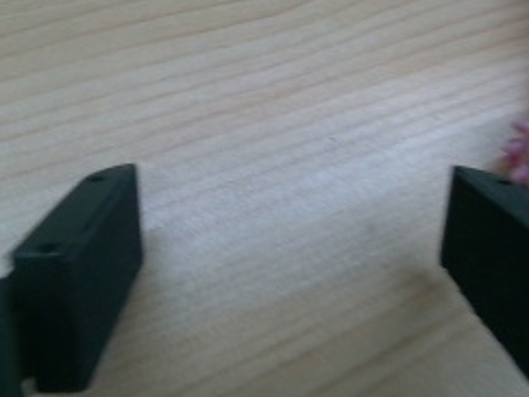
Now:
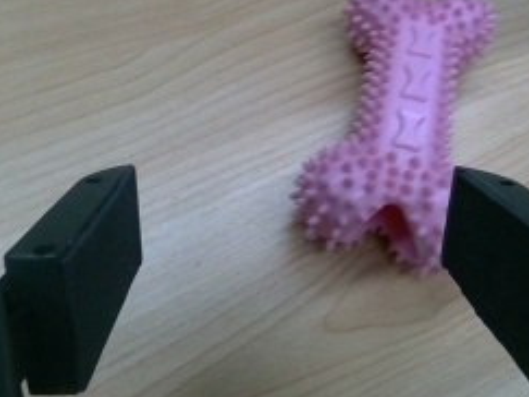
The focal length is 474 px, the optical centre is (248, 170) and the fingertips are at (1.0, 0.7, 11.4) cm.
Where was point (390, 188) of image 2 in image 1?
out of view
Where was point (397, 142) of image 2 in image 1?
out of view
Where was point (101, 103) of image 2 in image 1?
[228, 17]
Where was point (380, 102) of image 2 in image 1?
out of view
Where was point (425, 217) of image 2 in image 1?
out of view
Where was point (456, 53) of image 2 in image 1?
out of view
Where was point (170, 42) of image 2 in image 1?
out of view
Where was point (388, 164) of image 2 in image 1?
out of view
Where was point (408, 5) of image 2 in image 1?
out of view
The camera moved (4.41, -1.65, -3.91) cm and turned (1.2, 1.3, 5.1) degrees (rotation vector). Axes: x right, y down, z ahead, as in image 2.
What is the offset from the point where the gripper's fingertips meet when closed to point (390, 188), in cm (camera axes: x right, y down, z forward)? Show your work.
Same point in image 1: out of view, so can't triangulate
Estimated depth: about 13.6 cm
Right of the camera = (x - centre x) * depth / focal length = (390 - 248) * 13.6 / 474 = 4.1 cm
Down from the camera = (y - centre y) * depth / focal length = (188 - 170) * 13.6 / 474 = 0.5 cm
From the fingertips = (right, down, depth) - fingertips = (4.1, 0.5, 13.6) - (1.0, 0.7, 11.4) = (3.1, -0.2, 2.2) cm
Would the fingertips close on that exact spot? no
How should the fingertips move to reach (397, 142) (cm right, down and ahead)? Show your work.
Same point in image 1: out of view, so can't triangulate
Estimated depth: about 14.4 cm
Right of the camera = (x - centre x) * depth / focal length = (397 - 248) * 14.4 / 474 = 4.5 cm
Down from the camera = (y - centre y) * depth / focal length = (142 - 170) * 14.4 / 474 = -0.9 cm
From the fingertips = (right, down, depth) - fingertips = (4.5, -0.9, 14.4) - (1.0, 0.7, 11.4) = (3.5, -1.6, 3.0) cm
Would the fingertips close on that exact spot? no
